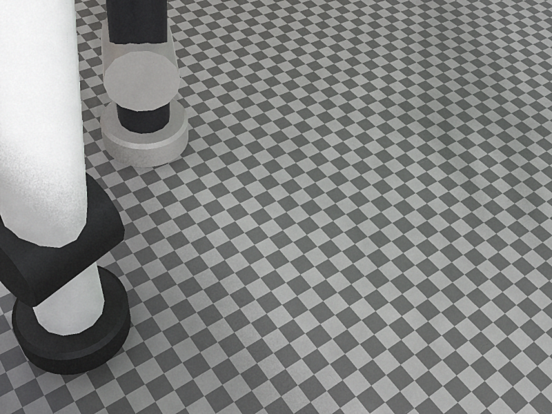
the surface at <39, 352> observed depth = 47.6 centimetres
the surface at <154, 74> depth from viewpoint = 57.6 centimetres
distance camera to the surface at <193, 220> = 62.0 centimetres
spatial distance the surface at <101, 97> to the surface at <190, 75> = 11.6 centimetres
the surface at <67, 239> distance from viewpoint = 39.8 centimetres
